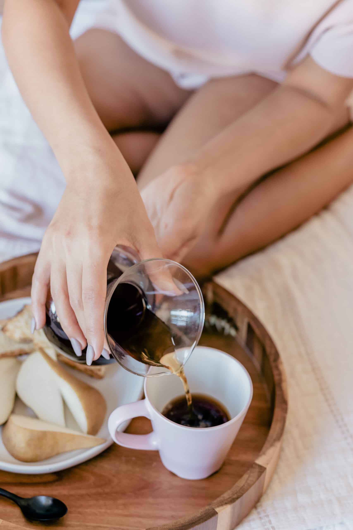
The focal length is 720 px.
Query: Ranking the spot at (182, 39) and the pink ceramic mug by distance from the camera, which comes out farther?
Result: spot at (182, 39)
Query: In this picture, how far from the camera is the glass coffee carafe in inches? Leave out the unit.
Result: 25
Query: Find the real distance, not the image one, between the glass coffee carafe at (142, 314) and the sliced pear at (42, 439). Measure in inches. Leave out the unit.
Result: 5
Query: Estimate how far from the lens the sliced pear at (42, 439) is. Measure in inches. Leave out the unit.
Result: 24
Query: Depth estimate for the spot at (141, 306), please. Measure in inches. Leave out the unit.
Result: 25
